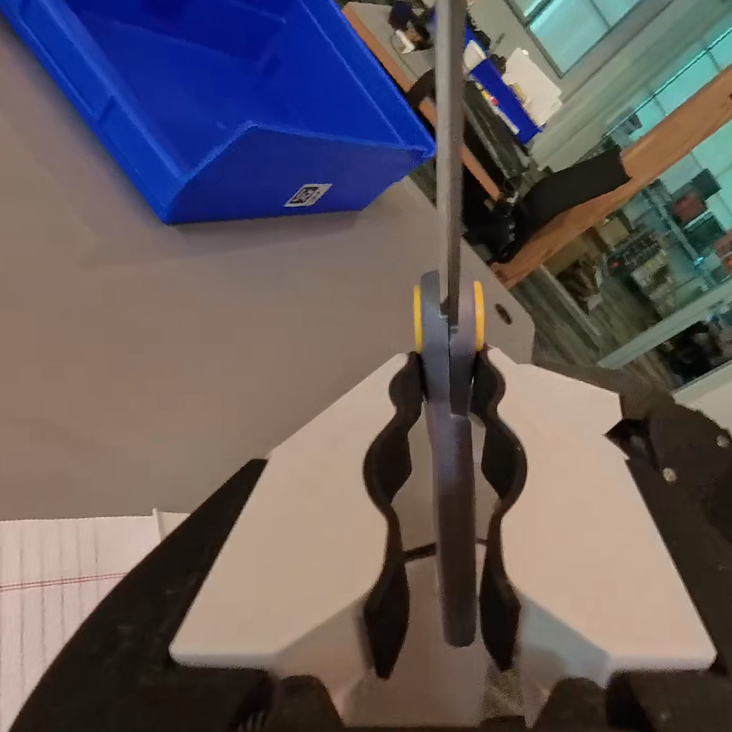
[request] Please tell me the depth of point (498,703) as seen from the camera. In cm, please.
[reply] 34.6 cm
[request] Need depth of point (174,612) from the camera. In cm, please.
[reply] 7.1 cm
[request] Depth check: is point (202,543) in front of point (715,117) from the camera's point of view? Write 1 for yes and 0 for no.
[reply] 1
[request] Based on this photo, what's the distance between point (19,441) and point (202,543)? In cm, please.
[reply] 21.3 cm
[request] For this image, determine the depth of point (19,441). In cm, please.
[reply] 25.6 cm
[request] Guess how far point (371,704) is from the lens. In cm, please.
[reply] 27.8 cm
